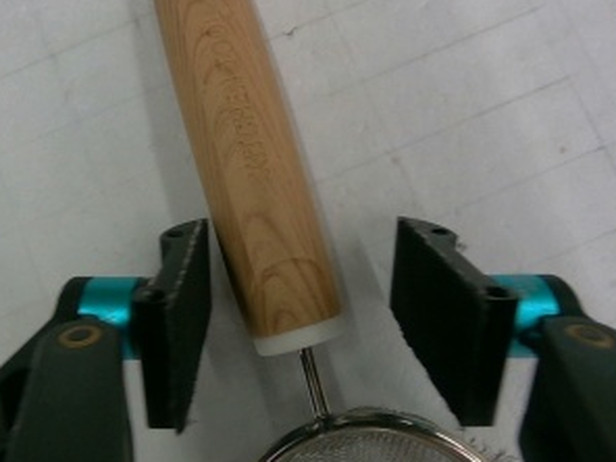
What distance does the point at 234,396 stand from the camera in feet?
0.345

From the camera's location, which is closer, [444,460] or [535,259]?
[444,460]

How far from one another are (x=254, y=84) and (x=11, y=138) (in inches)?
2.58

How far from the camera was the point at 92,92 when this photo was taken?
0.360 ft

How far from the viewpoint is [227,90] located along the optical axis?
0.310ft

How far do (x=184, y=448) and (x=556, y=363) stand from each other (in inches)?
3.24

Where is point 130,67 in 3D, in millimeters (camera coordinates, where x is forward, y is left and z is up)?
(111, 45, 42)

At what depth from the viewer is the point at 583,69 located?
0.119m

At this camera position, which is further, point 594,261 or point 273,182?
point 594,261

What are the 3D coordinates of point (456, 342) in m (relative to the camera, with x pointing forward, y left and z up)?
(0.070, -0.022, -0.017)

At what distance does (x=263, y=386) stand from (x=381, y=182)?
0.057m

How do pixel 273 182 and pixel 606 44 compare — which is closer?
pixel 273 182

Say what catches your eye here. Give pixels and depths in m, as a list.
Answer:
- strainer (288, 184): 0.093 m

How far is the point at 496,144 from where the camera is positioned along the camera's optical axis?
4.55 inches

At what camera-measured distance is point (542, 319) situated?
67mm

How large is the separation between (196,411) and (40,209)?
0.063 meters

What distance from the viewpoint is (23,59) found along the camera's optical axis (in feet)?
0.358

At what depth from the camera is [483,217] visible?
0.373ft
